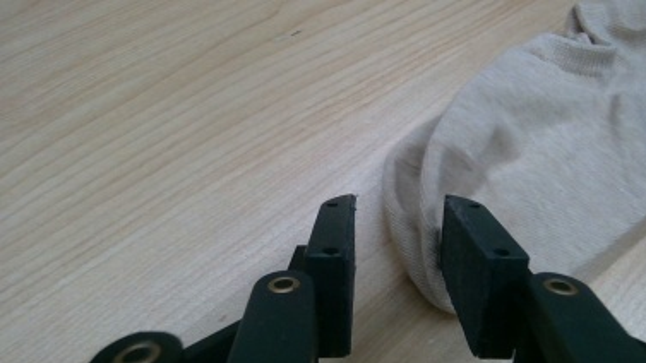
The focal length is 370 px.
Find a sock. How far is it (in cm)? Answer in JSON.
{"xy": [573, 136], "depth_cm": 15.2}
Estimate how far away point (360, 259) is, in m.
0.135
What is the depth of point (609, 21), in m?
0.186
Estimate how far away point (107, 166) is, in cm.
15.1
